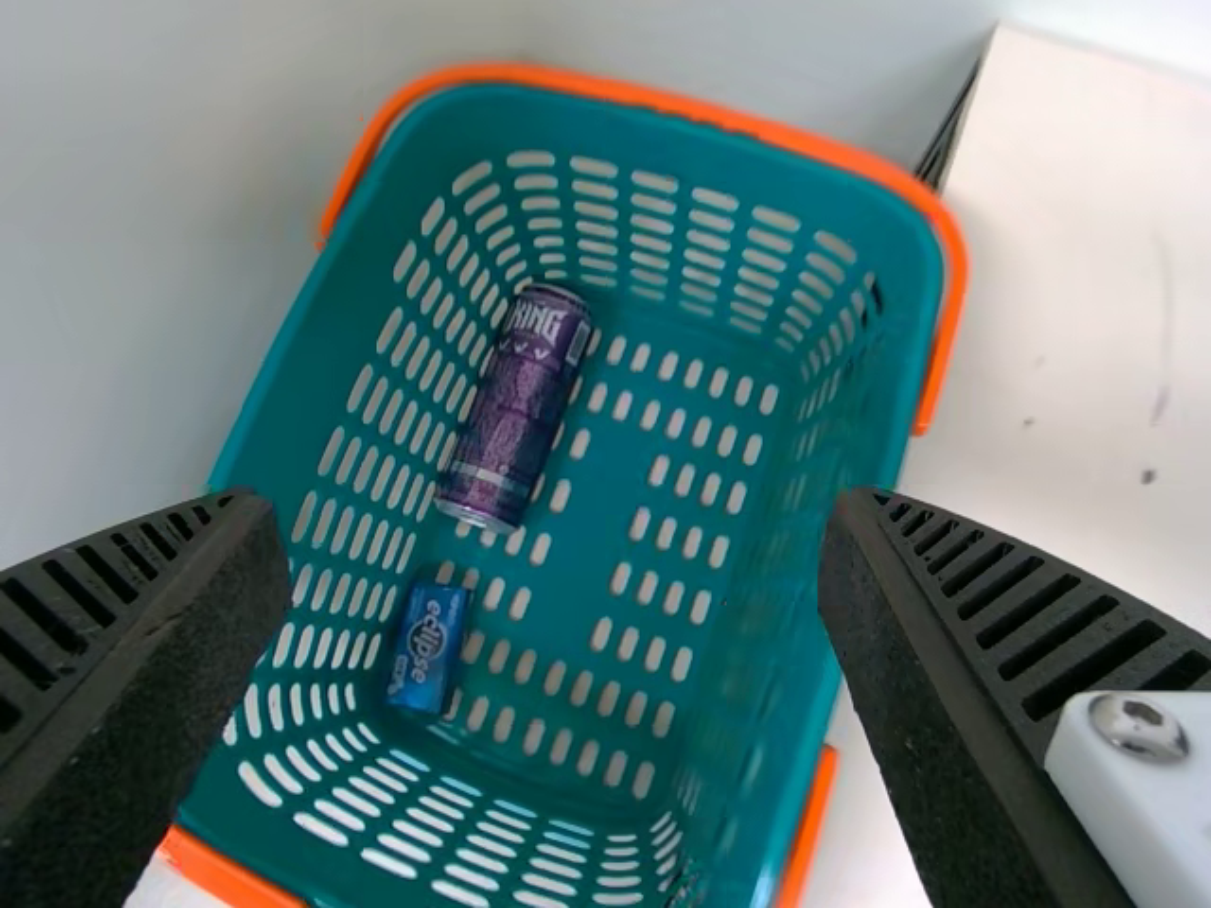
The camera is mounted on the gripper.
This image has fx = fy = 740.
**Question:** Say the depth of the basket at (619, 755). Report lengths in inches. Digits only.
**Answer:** 17.7

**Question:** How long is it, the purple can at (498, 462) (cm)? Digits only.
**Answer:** 15.7

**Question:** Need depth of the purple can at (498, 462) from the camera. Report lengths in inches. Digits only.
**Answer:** 17.5

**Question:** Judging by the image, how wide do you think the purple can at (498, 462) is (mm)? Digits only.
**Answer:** 52

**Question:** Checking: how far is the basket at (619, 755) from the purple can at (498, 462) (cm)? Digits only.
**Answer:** 19.4

